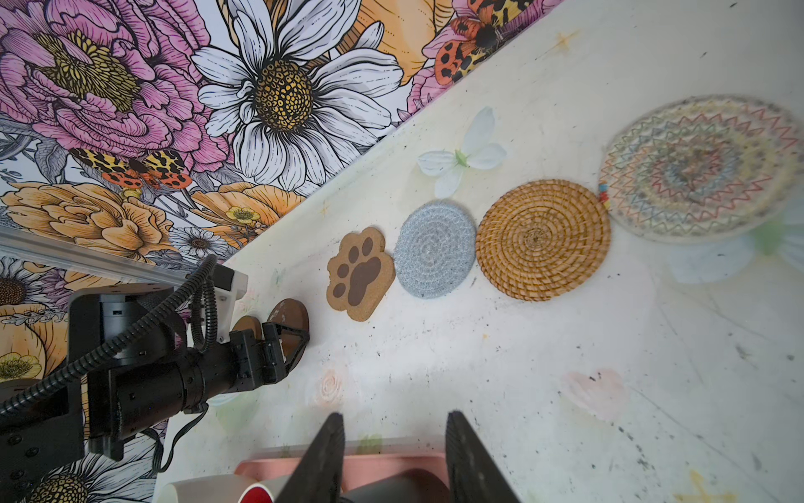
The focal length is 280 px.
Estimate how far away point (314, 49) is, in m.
0.350
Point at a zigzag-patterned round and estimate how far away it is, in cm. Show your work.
Position in the image: (702, 172)
Edge pixels: (701, 96), (701, 241)
Size in the image = 241 - 96 = 145 px
Physical size: about 10.7 cm
Depth = focal length * physical size / size in the image = 280 * 10.7 / 145 = 20.7 cm
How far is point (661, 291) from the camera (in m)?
0.194
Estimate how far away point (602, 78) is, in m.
0.260
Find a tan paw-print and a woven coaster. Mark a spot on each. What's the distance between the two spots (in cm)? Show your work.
Tan paw-print: pixel (361, 269), depth: about 37.6 cm
Woven coaster: pixel (545, 229), depth: about 24.7 cm
Offset across the image: about 18.0 cm
Depth offset = 37.6 - 24.7 = 12.9 cm
Straight-line distance = sqrt(offset across the image^2 + depth offset^2) = sqrt(18.0^2 + 12.9^2) = 22.1 cm
